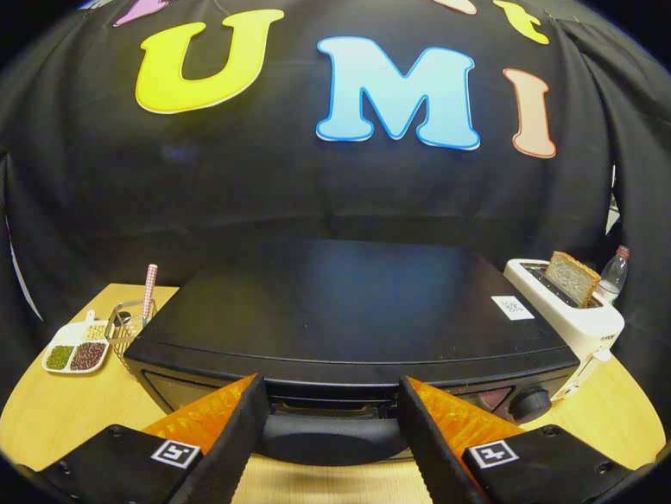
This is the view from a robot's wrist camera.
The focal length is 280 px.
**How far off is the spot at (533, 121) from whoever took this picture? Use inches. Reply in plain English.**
It's roughly 20.1 inches from the lens.

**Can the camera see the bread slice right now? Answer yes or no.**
Yes.

